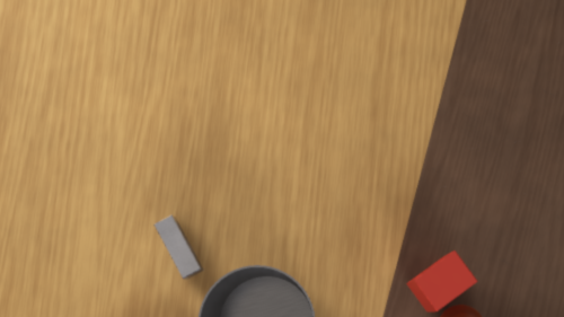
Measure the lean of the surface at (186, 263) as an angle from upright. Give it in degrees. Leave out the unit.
90
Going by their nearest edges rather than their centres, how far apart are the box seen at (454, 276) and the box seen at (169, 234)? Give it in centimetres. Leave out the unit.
17.3
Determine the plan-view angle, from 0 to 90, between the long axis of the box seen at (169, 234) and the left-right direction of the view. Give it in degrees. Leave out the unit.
61
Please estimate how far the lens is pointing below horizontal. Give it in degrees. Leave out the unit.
80
